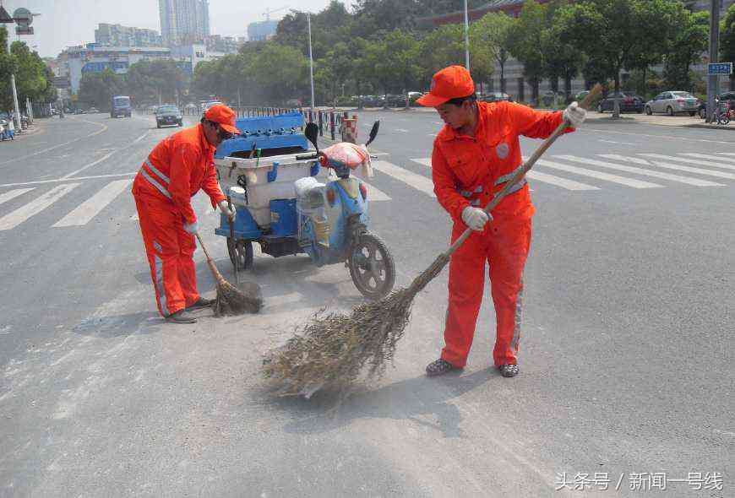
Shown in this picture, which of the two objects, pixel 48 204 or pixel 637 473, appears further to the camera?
pixel 48 204

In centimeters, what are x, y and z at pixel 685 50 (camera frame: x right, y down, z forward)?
(1877, -1174, 4419)

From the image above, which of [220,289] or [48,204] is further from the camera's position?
[48,204]

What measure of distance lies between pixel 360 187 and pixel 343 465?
11.0ft

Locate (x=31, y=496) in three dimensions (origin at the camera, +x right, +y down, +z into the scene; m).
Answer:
(-1.45, 1.07, 3.24)

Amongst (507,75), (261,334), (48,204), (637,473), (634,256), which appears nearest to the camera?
(637,473)

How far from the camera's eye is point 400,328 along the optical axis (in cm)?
428

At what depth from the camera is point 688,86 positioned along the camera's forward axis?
45969 mm

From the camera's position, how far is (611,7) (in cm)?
3409

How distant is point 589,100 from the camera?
399 cm

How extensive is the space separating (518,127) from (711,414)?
180cm

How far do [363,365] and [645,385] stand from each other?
61.9 inches

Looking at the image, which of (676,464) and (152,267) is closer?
(676,464)

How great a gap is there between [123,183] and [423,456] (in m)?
13.1

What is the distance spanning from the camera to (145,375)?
184 inches

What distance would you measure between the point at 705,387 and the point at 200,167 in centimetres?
375

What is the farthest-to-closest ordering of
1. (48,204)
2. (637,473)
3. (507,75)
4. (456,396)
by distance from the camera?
(507,75) > (48,204) > (456,396) > (637,473)

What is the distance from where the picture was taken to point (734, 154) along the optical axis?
16.7 m

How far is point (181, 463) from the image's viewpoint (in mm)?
3459

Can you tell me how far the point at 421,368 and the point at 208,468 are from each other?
1.61m

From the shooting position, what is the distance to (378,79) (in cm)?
7444

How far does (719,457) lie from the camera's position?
3.33m

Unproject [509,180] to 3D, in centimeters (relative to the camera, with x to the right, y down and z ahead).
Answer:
(79, -38, 418)
